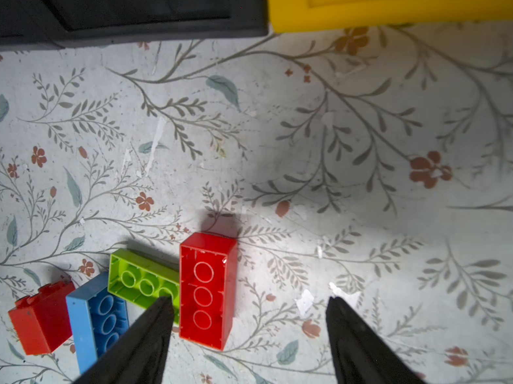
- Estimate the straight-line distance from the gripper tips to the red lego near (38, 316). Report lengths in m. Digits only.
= 0.19
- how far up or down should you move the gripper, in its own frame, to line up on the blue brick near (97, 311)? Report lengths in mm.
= down: 64
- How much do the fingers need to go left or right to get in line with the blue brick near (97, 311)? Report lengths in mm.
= left: 116
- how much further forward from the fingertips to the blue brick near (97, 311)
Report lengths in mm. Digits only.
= 43
